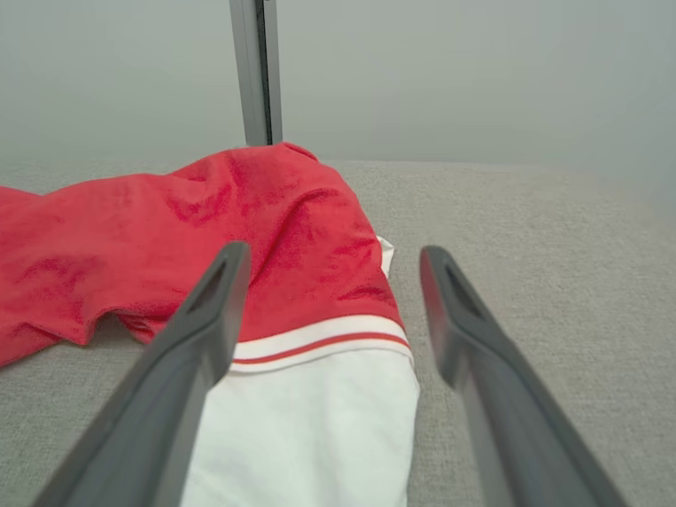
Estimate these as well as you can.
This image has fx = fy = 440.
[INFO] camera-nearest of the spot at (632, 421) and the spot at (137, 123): The spot at (632, 421).
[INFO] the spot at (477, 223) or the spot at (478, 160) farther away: The spot at (478, 160).
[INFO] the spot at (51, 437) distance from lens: 20.3 centimetres.
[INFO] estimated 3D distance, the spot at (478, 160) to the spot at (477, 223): 42.0 centimetres.
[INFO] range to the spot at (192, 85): 67.2 centimetres.
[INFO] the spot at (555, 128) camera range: 68.6 centimetres.
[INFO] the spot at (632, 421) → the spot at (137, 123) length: 75.3 centimetres.
